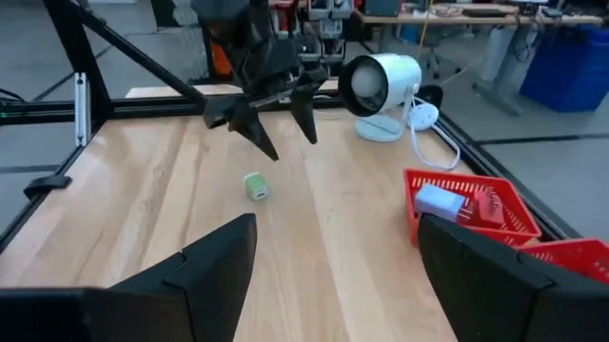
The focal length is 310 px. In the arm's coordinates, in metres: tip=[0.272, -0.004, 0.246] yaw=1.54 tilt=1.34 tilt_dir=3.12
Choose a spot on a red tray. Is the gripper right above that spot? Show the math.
Red tray: at (519, 231)
Spot straight below the gripper: below the image
Error right in the image ≈ 0.252 m
Error up in the image ≈ 0.196 m
Image right, in the arm's axes = (cos(yaw), sin(yaw)) = (cos(1.54), sin(1.54)) = (0.031, 1.000)
Image up, in the arm's axes = (-sin(yaw), cos(yaw)) = (-1.000, 0.031)
Move = error right × image right + error up × image up = 0.252 × (0.031, 1.000) + 0.196 × (-1.000, 0.031) = (-0.188, 0.258) m
Goal = tip + move = (0.272, -0.004) + (-0.188, 0.258) = (0.084, 0.254) m
Distance to move = √((-0.188)² + 0.258²) = 0.319 m
Lined up (within 0.02 m)? 0.319 ≥ 0.02, so no
